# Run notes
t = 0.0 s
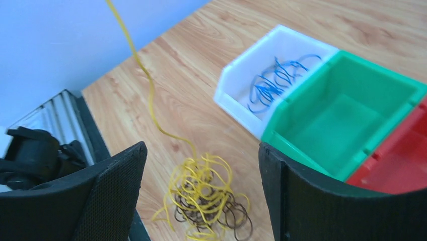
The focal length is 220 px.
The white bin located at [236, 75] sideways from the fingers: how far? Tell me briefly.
Roughly 51 mm right.
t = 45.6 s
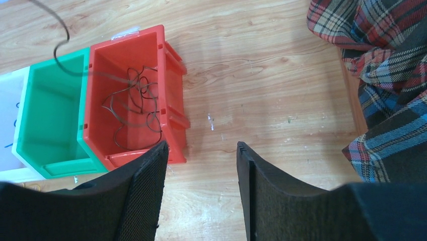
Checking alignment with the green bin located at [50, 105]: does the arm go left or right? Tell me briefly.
Easy: left.
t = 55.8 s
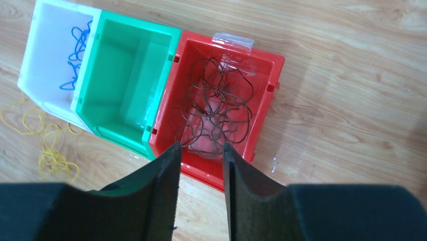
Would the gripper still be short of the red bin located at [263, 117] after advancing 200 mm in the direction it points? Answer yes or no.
no
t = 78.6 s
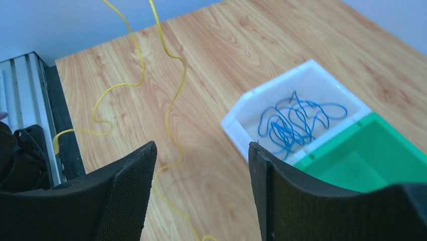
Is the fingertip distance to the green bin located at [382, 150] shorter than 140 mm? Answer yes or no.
no
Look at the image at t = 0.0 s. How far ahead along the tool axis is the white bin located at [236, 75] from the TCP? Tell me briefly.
About 231 mm, forward only.
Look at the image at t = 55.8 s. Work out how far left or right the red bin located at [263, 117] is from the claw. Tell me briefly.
For the red bin located at [263, 117]: 60 mm right.
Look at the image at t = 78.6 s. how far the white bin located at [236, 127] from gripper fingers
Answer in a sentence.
I estimate 191 mm.
